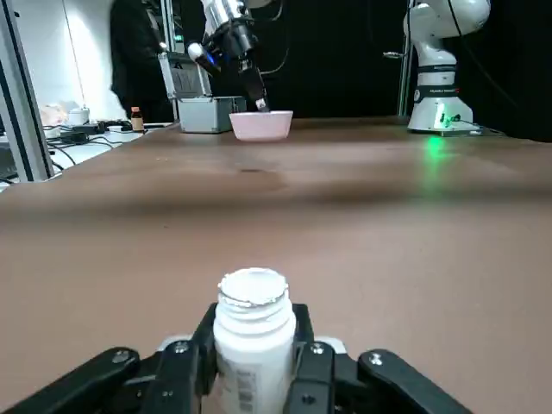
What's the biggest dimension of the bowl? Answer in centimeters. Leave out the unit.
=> 9.3
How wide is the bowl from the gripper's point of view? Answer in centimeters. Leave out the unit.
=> 4.5
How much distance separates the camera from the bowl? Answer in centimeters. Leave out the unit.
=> 54.2
